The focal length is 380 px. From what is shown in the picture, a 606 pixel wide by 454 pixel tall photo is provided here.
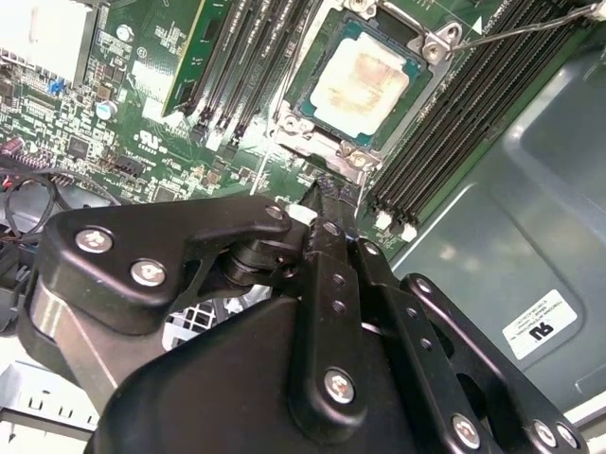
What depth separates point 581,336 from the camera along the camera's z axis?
138 mm

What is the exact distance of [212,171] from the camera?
0.24 meters

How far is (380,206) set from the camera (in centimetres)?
23.7

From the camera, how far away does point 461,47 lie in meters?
0.19

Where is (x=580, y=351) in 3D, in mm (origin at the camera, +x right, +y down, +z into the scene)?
(102, 46, 136)

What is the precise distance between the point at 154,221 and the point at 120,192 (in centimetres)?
18.6

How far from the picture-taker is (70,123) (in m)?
0.22

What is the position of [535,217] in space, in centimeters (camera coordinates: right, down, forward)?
(11.3, -0.4, 18.0)

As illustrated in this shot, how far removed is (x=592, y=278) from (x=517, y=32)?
128 millimetres

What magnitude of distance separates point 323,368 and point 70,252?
1.89 inches

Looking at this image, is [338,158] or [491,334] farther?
[338,158]

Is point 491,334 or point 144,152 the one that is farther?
point 144,152

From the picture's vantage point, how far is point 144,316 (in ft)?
0.22

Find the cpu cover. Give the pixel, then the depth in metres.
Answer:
(301, 122), 0.214 metres

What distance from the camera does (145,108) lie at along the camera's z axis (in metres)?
0.22

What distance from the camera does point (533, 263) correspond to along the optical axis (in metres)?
0.17

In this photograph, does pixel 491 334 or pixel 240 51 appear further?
pixel 240 51

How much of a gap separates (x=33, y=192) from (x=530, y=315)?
0.31m
